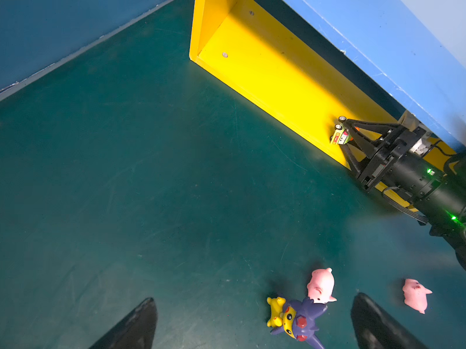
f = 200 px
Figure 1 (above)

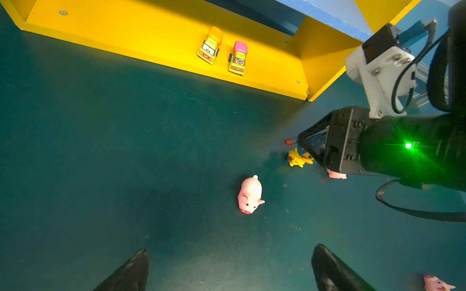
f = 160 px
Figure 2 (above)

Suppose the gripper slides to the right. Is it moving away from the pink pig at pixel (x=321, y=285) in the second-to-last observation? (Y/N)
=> N
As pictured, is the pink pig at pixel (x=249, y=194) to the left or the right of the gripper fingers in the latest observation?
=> Right
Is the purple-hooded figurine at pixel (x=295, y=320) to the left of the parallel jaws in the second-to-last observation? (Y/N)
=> N
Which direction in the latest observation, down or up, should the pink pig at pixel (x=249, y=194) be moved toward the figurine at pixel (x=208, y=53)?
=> Up
